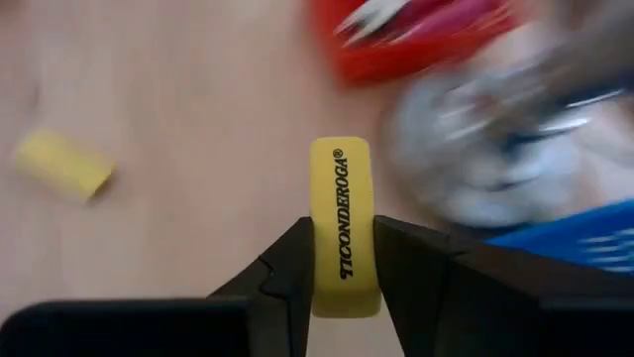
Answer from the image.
The spot at <51, 256> and the yellow eraser at <343, 226> are 16.8 centimeters apart.
Between the spot at <323, 159> and the spot at <131, 130>, the one that comes first in depth is the spot at <323, 159>.
The camera is separated from the yellow eraser at <343, 226> by 9.9 centimeters.
The image puts the spot at <26, 241> at a depth of 17.1 centimeters.
The spot at <321, 175> sits 10.7 centimeters from the camera.
